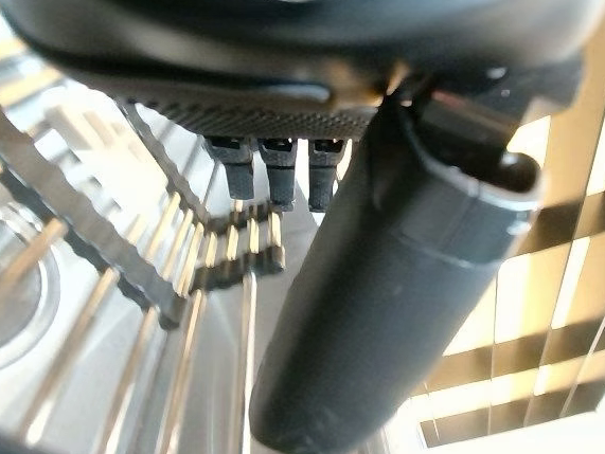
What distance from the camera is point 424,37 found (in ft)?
0.142

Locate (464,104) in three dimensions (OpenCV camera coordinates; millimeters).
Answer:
(24, -18, 48)

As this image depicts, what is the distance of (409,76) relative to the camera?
0.161 feet

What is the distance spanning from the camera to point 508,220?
0.152 feet

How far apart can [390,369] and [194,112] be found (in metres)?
0.064

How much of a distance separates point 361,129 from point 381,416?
2.55 inches

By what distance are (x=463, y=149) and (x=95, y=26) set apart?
55 millimetres

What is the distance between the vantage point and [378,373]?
0.061 meters

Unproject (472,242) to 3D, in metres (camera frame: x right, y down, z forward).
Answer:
(0.025, 0.002, 0.047)

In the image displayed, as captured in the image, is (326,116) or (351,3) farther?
(326,116)

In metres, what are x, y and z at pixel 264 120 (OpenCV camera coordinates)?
(-0.008, -0.023, 0.072)

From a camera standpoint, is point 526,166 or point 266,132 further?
point 266,132

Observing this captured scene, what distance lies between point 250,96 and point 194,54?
0.011 m

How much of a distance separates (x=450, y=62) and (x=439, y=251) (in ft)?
0.089

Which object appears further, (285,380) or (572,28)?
(285,380)

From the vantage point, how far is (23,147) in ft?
0.458

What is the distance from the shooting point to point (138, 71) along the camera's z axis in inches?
2.03

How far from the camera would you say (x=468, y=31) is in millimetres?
42

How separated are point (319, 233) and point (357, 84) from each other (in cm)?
2.8

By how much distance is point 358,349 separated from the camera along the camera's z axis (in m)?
0.059

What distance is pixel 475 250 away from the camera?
0.157ft
